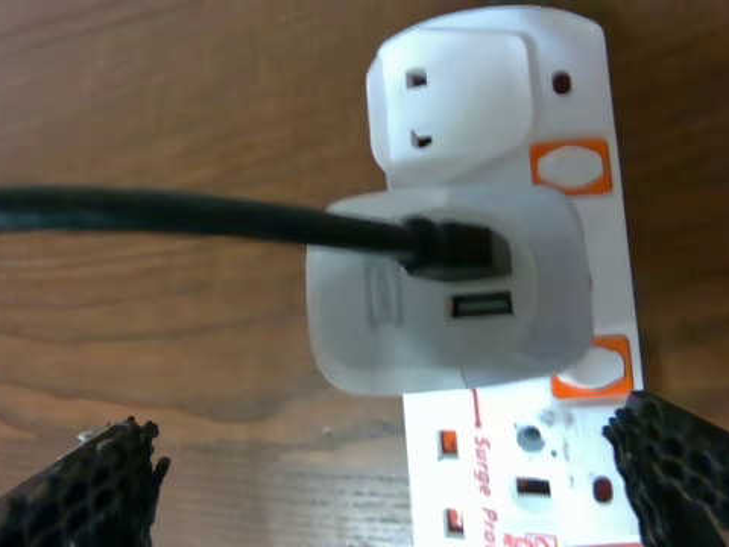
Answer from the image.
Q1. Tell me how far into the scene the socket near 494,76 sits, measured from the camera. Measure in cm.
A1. Approximately 13.3 cm.

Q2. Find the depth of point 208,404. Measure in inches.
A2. The camera is 8.0 in from point 208,404.

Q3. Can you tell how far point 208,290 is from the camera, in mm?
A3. Around 204 mm.

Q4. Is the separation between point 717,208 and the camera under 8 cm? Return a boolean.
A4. false

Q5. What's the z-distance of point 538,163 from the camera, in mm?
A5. Roughly 134 mm from the viewpoint.

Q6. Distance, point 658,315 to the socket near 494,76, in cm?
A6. Looks like 8.4 cm.

